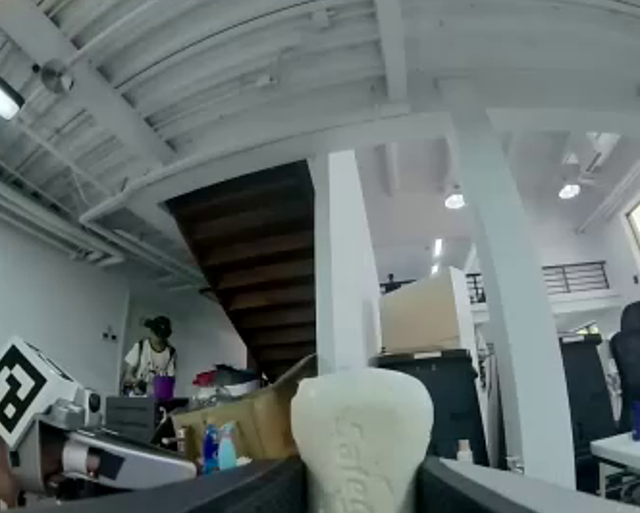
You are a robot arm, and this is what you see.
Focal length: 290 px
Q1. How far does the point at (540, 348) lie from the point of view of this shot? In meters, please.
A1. The camera is separated from the point at (540, 348) by 0.869 m.

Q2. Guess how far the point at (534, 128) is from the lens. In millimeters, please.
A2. In camera coordinates, the point at (534, 128) has a depth of 1533 mm.

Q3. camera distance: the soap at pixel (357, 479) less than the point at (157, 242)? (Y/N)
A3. Y

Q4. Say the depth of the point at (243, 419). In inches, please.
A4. The point at (243, 419) sits 43.4 in from the camera.

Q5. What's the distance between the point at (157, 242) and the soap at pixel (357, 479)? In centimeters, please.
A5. Between the point at (157, 242) and the soap at pixel (357, 479), the distance is 350.7 cm.

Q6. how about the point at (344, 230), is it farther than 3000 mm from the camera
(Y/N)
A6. N

